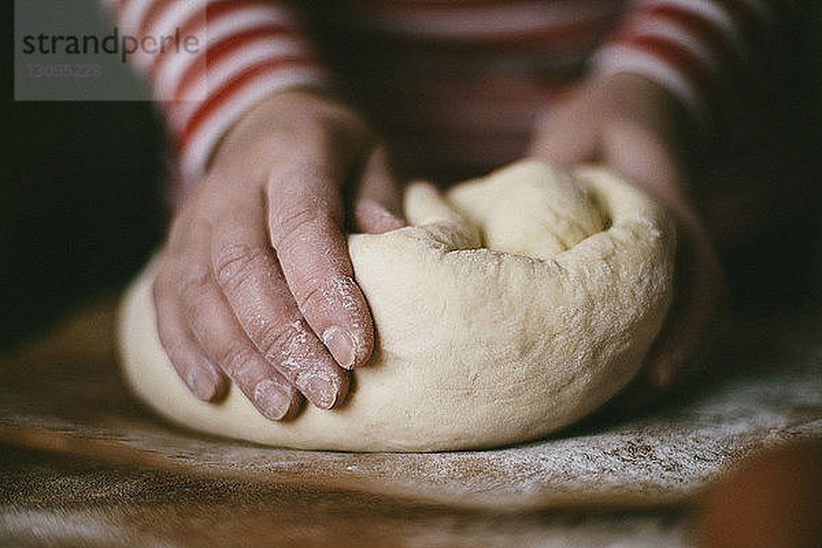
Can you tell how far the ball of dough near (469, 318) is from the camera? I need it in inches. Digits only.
19.0
